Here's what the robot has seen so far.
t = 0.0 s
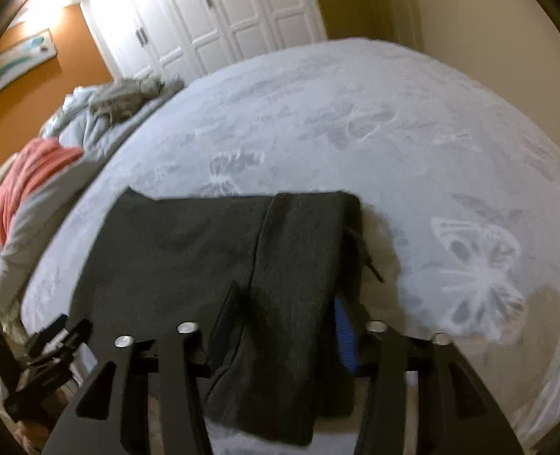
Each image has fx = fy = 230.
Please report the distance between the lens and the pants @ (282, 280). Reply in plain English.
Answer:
From the viewpoint of this photo, the pants @ (282, 280) is 11.9 cm away.
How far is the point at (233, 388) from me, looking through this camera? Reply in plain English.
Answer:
The point at (233, 388) sits 8.9 cm from the camera.
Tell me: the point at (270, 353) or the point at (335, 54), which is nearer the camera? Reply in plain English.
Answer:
When the point at (270, 353) and the point at (335, 54) are compared by distance to the camera, the closer is the point at (270, 353).
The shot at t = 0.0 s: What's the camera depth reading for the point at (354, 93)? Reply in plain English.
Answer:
Relative to the camera, the point at (354, 93) sits at a depth of 34.0 cm.
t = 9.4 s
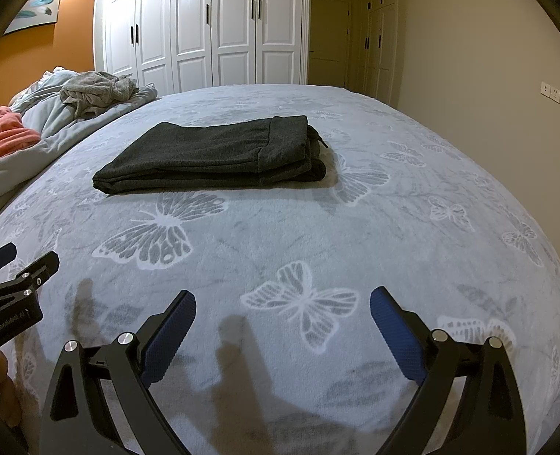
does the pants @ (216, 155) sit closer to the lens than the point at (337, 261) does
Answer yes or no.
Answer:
no
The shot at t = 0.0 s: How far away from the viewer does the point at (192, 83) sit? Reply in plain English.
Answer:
Seen from the camera, the point at (192, 83) lies at a depth of 129.1 cm.
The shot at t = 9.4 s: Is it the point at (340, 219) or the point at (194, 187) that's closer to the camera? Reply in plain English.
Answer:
Comparing how far the point at (340, 219) and the point at (194, 187) are from the camera, the nearer is the point at (340, 219).
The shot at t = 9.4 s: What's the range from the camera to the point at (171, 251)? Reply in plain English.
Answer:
The range from the camera to the point at (171, 251) is 17.2 cm.
